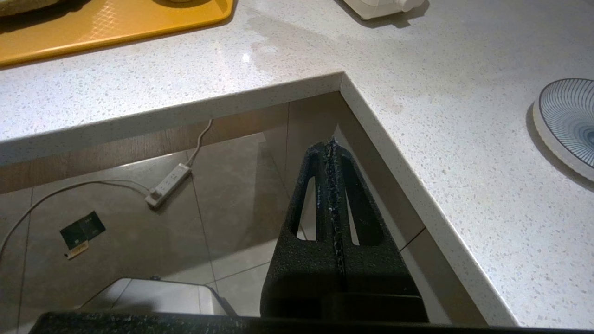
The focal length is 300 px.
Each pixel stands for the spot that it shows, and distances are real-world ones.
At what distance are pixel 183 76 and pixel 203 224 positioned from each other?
870mm

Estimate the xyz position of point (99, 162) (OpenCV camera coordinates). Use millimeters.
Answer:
(-842, -31, 1253)

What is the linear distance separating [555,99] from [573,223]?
0.539 ft

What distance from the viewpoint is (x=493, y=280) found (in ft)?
0.907

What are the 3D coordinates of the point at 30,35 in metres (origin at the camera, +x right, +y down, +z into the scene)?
(-0.377, -0.189, 0.416)

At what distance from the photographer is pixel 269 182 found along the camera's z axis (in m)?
1.289

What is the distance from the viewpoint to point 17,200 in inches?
44.56

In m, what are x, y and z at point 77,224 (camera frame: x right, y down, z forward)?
(-0.823, 0.205, 1.104)

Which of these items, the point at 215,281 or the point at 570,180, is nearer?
the point at 570,180

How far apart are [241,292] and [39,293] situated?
655 mm

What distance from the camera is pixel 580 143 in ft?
1.145

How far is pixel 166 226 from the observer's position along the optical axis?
113.8 centimetres

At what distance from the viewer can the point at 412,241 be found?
0.405 meters

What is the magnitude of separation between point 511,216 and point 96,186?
1366mm

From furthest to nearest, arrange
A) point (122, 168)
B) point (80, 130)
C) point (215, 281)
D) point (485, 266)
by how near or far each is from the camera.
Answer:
1. point (122, 168)
2. point (215, 281)
3. point (80, 130)
4. point (485, 266)

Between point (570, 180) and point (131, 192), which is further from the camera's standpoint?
point (131, 192)

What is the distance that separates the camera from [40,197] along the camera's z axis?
3.754ft

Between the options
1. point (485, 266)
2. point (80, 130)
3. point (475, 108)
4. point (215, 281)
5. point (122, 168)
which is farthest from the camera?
point (122, 168)

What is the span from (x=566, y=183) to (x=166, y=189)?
3.954 feet

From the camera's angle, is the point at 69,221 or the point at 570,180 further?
the point at 69,221

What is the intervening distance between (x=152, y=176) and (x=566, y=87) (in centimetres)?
129.5

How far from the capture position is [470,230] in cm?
30.1

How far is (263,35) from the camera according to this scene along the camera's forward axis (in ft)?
1.467
